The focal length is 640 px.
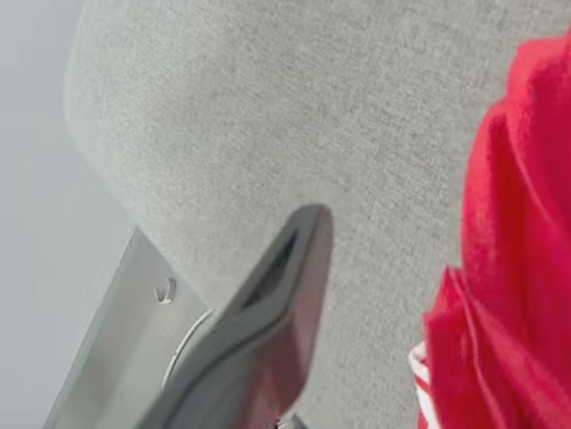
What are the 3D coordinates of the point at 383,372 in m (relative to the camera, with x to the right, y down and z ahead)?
(0.032, 0.052, 0.206)

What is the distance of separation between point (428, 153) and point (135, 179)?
0.224 metres

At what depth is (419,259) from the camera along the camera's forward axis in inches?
7.88

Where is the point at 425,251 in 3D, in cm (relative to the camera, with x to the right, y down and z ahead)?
(4.4, 1.2, 19.9)

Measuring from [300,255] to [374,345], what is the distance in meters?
0.125

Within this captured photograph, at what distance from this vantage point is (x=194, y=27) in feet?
1.168

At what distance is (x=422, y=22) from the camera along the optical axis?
0.215m

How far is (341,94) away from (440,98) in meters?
0.053

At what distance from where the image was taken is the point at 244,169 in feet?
0.968

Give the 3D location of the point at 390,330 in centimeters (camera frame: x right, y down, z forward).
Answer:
(3.4, 3.8, 20.6)

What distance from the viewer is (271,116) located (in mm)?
283

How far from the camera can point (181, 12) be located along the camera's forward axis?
1.226ft

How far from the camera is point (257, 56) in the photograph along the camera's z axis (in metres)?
0.298

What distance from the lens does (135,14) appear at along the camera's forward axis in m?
0.436

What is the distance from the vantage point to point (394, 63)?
223mm
